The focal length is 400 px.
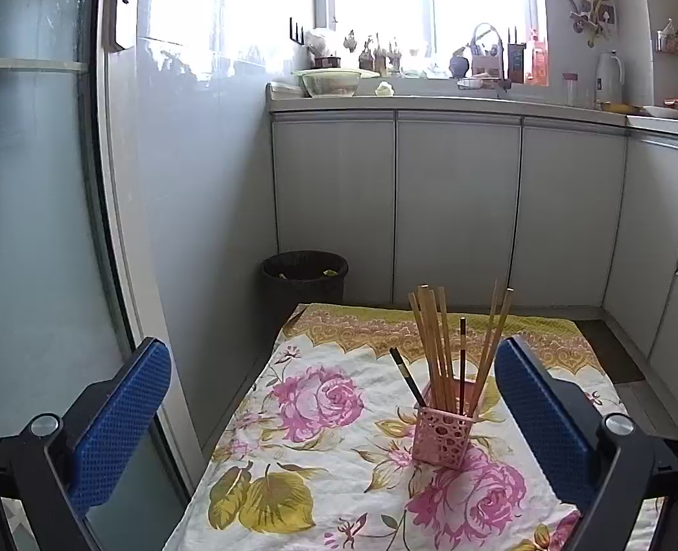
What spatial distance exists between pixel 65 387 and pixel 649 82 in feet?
6.392

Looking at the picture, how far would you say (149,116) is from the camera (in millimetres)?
606

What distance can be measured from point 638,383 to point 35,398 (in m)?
1.413

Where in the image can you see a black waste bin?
[304,275]

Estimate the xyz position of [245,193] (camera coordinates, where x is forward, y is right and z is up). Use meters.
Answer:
(1.077, -0.261, 0.225)

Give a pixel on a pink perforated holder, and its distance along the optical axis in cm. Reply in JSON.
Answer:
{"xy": [443, 434], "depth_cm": 45.7}

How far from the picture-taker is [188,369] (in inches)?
32.04

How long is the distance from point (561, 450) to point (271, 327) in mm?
1169

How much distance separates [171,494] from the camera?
52.7 cm

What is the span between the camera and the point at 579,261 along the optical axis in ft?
4.002

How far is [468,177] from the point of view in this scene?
117.8cm

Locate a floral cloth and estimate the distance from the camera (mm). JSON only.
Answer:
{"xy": [336, 533], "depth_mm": 385}

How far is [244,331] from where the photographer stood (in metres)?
1.119

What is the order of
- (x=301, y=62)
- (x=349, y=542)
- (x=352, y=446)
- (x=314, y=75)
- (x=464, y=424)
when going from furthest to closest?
(x=301, y=62) > (x=314, y=75) > (x=352, y=446) > (x=464, y=424) > (x=349, y=542)

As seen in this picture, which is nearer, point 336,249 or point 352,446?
point 352,446

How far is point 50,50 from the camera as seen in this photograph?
0.264 meters

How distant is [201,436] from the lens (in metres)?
0.866

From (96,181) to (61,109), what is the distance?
3.61 inches

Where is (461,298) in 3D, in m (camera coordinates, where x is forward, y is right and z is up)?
(1.345, 0.424, -0.085)

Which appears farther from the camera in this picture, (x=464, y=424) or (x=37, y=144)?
(x=464, y=424)
